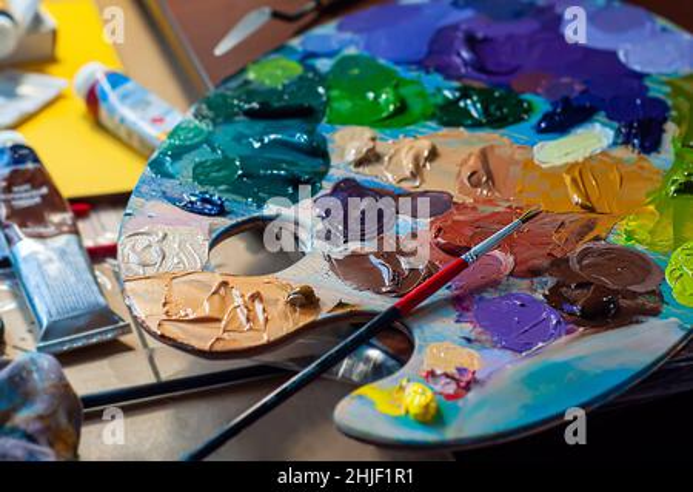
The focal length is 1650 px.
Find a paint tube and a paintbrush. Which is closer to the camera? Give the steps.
Paint tube: at (125, 107), depth ≈ 92.4 cm
Paintbrush: at (359, 338), depth ≈ 69.4 cm
Comparison: 69.4 < 92.4
Closer to the camera: paintbrush
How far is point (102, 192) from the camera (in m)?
0.896
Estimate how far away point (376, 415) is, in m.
0.675
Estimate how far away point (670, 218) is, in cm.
78.2
